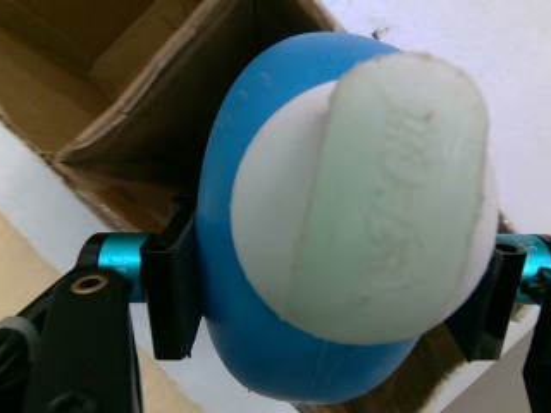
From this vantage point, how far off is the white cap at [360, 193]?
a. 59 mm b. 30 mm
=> a
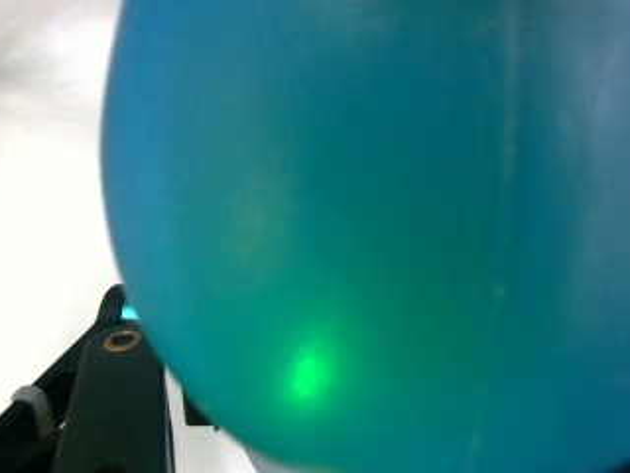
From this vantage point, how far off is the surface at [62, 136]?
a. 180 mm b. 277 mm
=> b
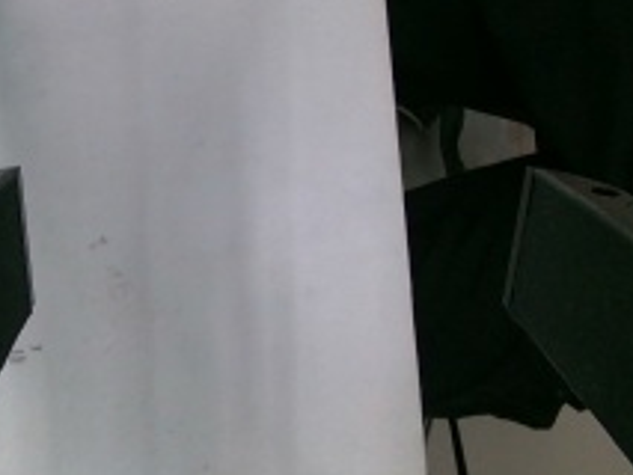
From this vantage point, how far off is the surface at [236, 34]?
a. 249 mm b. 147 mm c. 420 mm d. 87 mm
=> a
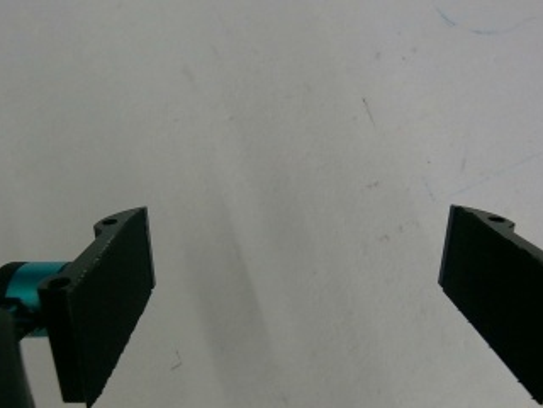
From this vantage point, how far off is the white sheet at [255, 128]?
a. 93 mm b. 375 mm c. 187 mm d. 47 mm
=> c
